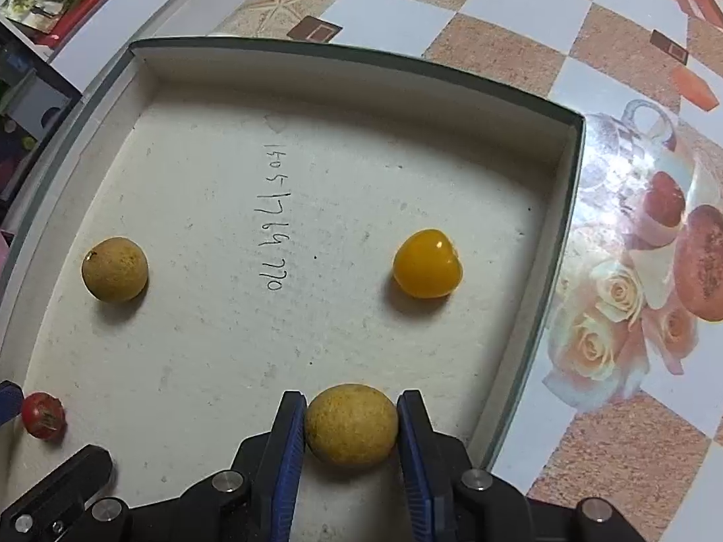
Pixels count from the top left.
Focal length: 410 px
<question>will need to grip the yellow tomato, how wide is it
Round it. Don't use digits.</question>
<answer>Two centimetres.</answer>
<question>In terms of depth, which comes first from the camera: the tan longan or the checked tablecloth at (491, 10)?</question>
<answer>The tan longan.</answer>
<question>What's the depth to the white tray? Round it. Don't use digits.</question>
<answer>Eleven centimetres.</answer>
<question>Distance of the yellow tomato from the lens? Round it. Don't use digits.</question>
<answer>Twelve centimetres.</answer>
